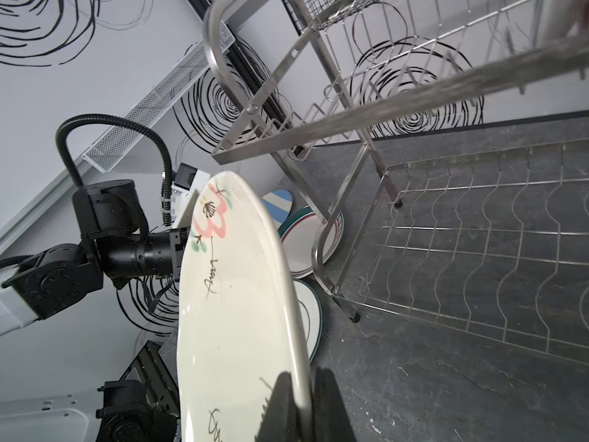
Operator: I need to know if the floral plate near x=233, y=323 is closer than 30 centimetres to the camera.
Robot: yes
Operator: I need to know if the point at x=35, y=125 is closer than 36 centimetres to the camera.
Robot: no
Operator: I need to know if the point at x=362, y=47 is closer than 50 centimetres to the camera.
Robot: no
